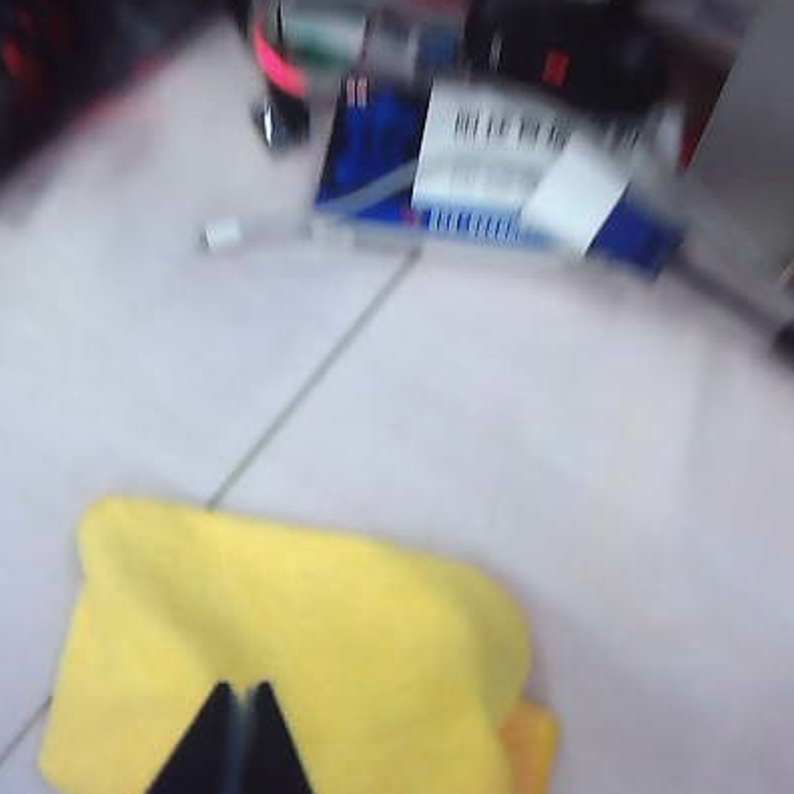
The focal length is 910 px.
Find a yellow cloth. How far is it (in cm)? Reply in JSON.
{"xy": [391, 648], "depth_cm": 39.4}
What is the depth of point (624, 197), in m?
0.48
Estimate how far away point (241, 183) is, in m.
0.55
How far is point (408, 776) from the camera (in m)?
0.35
